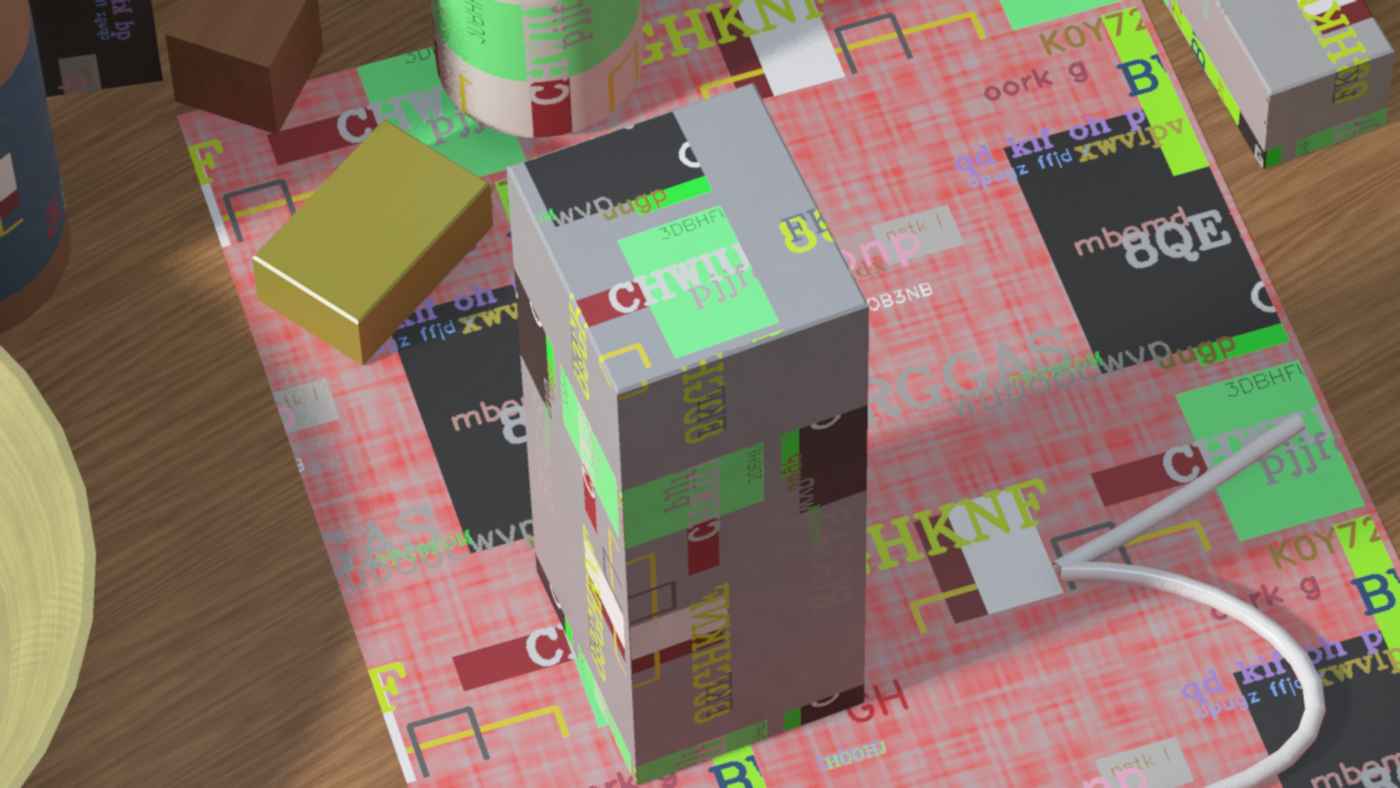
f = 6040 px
What is the direct line distance between the cube at (244, 57) and the surface at (1299, 31)? -> About 30 cm.
How far from the camera would you say the box at (694, 429) is? -> About 149 cm.
I'd like the distance from the camera to the cube at (244, 57). -> About 172 cm.
Quick one: depth of the block at (373, 242)? -> About 170 cm.
So how far away from us is the surface at (543, 373) in this picture? -> About 155 cm.
How far does the camera sit from the surface at (1299, 31)? -> About 171 cm.
Give an estimate of the distance between the surface at (525, 309) and the block at (373, 242). -> About 16 cm.
Camera distance of the surface at (378, 303)? -> About 169 cm.
